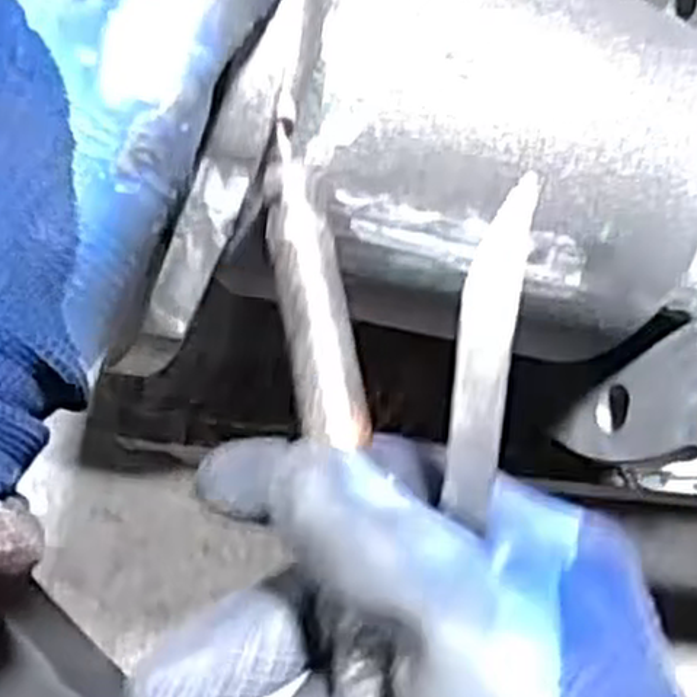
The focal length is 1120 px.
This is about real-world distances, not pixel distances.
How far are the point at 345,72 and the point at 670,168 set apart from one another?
10.3cm

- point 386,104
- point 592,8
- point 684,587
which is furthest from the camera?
point 684,587

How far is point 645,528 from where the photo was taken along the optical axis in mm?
690

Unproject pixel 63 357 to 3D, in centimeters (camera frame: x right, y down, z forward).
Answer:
(-6.1, 0.2, 23.3)

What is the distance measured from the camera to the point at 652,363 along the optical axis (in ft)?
1.28

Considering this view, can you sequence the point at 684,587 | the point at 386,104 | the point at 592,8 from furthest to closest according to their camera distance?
1. the point at 684,587
2. the point at 592,8
3. the point at 386,104

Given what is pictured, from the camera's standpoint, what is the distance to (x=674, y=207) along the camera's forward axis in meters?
0.34

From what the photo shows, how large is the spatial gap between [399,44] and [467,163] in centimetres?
3.7

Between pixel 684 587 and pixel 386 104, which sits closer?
pixel 386 104

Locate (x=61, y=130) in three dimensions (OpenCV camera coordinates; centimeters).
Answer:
(-5.7, -4.3, 21.9)

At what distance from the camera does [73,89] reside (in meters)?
0.22

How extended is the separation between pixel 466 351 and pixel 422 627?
0.06 meters

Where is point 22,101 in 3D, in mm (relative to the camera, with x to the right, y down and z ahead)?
(-65, -49, 222)

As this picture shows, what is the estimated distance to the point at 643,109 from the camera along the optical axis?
332 mm

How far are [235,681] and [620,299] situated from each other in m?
0.18

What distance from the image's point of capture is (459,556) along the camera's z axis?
21.5 cm

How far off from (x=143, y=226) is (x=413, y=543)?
0.09 m

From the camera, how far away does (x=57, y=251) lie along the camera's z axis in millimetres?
221

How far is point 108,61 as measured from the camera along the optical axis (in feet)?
0.73

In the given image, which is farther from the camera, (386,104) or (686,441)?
(686,441)

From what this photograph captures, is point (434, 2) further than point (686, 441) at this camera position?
No

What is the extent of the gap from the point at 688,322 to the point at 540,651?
0.661ft

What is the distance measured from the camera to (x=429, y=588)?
209 millimetres
